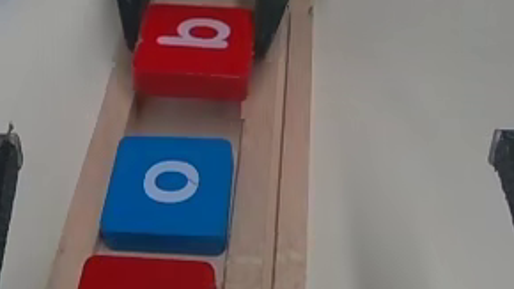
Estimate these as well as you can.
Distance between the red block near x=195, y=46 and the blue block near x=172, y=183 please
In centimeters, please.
Roughly 4.6 centimeters in a straight line.

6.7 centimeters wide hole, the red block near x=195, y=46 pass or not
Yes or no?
Yes.

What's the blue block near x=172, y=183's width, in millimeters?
About 30 millimeters, judging by the image.

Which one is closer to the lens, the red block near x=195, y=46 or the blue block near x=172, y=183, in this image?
That's the blue block.

